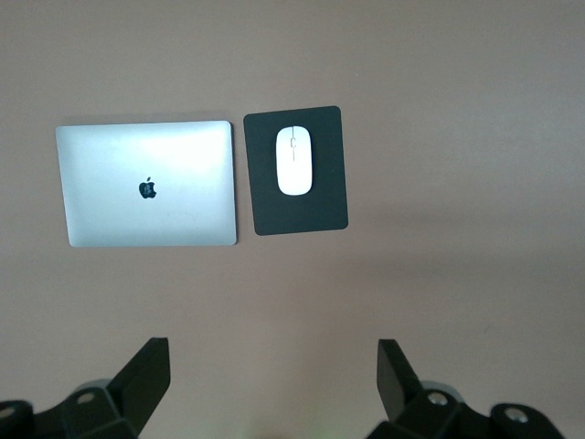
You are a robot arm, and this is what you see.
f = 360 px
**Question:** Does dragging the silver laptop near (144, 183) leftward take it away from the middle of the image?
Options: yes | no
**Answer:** yes

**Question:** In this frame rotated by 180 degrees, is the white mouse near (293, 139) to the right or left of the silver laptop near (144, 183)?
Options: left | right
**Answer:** left

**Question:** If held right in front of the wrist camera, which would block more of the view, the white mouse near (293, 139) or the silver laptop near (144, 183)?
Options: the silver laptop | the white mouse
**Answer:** the silver laptop

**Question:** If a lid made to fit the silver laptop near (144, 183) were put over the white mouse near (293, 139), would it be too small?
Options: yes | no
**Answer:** no

